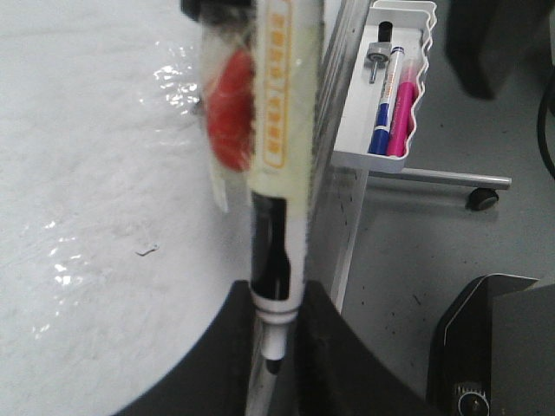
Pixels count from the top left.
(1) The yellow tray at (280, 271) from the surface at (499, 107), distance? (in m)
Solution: Yellow tray not visible.
(2) The surface at (404, 296) from the white tray at (386, 104), distance? (in m)
Solution: 0.680
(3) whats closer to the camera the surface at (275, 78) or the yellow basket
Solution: Not in frame.
